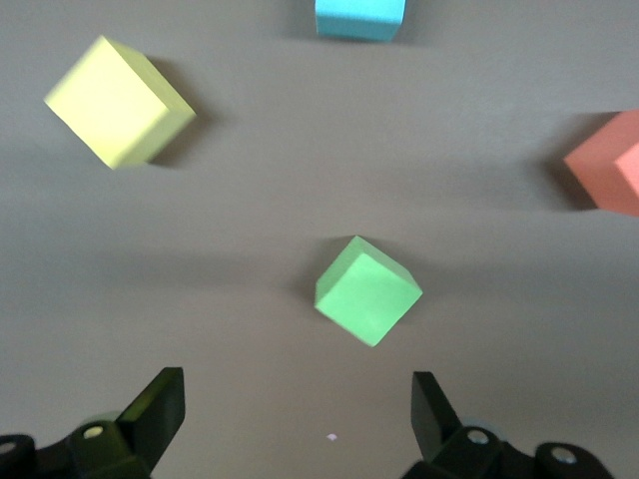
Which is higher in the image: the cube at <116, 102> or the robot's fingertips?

the cube at <116, 102>

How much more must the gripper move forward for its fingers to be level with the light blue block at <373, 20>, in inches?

4.6

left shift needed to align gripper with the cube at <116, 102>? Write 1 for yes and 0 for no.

1

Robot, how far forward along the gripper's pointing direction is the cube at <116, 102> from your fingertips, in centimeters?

11.9

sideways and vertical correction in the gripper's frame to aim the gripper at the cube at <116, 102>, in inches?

left: 5.3; up: 6.0

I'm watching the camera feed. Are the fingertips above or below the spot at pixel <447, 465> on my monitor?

above

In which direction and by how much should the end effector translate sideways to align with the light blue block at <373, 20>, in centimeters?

right: 4.5

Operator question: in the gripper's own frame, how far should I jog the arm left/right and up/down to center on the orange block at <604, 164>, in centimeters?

right: 22.1; up: 11.1

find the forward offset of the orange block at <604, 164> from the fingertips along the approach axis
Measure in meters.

0.134

